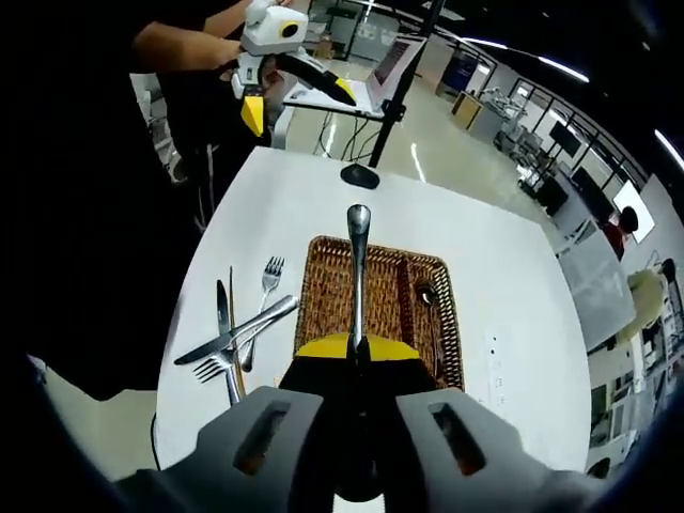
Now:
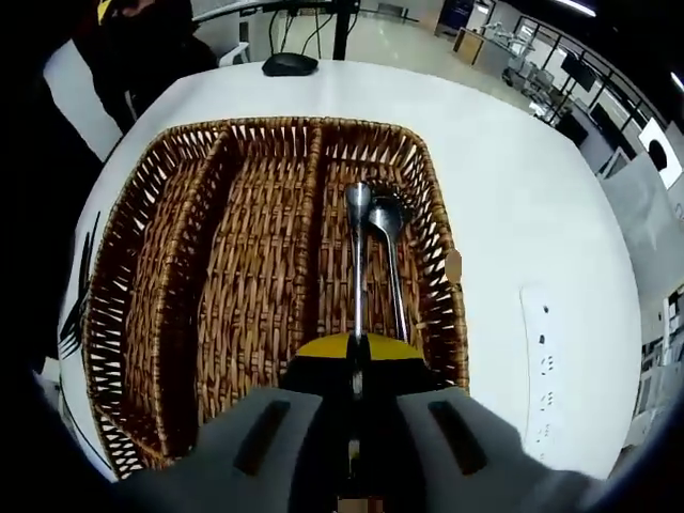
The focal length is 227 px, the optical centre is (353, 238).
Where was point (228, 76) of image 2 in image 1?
[312, 168]
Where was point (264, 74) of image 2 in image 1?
[343, 180]
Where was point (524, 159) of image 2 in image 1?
[494, 256]
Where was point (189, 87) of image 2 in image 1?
[273, 167]
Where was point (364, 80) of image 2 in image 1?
[407, 199]
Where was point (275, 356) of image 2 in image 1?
hidden
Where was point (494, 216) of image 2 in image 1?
[471, 294]
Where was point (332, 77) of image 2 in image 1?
[389, 194]
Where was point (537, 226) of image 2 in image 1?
[494, 297]
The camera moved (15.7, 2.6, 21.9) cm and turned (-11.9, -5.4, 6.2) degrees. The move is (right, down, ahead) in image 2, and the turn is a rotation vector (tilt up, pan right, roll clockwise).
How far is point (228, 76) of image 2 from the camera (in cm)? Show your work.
In image 1: (312, 168)
Lens distortion: too large to triangulate
Depth ≈ 29.8 cm
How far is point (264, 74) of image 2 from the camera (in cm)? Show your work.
In image 1: (343, 180)
Lens distortion: too large to triangulate
Depth ≈ 29.9 cm
